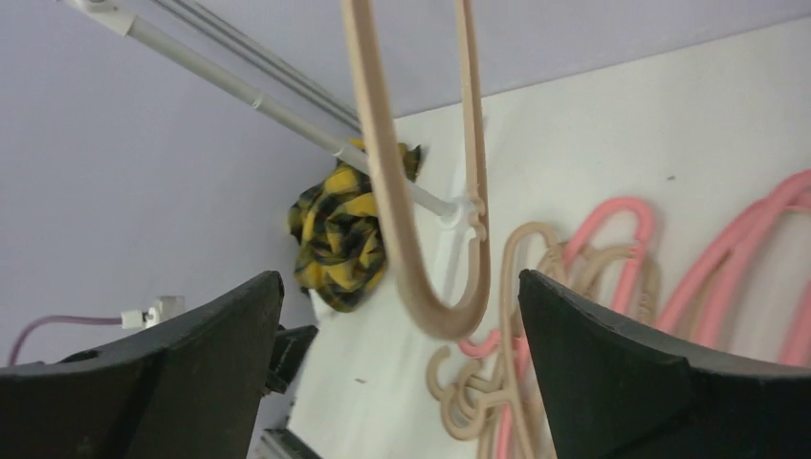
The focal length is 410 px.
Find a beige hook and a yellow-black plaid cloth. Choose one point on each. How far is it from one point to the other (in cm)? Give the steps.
Beige hook: at (446, 322), depth ≈ 18.7 cm
Yellow-black plaid cloth: at (333, 224), depth ≈ 75.0 cm
Gap across the image ≈ 15.6 cm
Depth gap = 75.0 − 18.7 = 56.3 cm
Distance = √(gap across the image² + depth gap²) = √(15.6² + 56.3²) = 58.4 cm
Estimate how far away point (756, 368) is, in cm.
6.4
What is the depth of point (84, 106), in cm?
66.1
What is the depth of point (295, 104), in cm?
89.8
